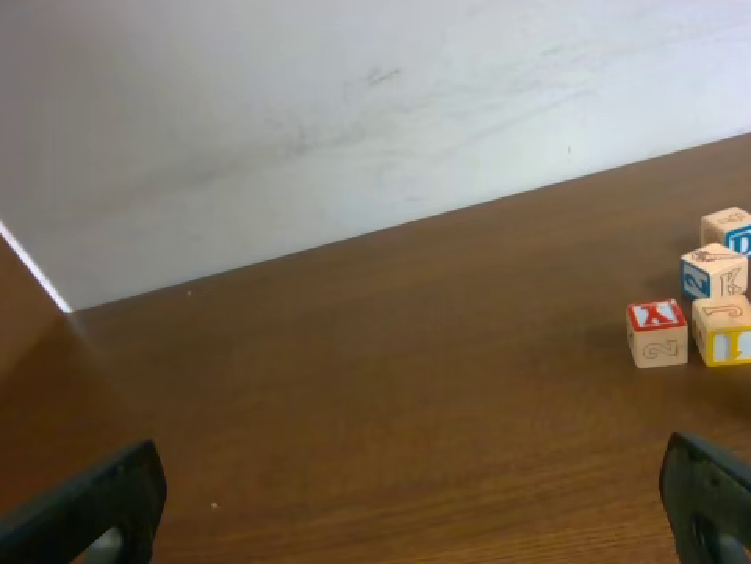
Query: Sideways move to line up with the block at pixel (725, 320), please. Round it. Say it as you would aloud.
Result: eighteen centimetres to the right
Query: How far does the TCP still need to travel forward to reach the level of the block at pixel (725, 320)? Round it. Say it as you would aloud.
Result: nineteen centimetres
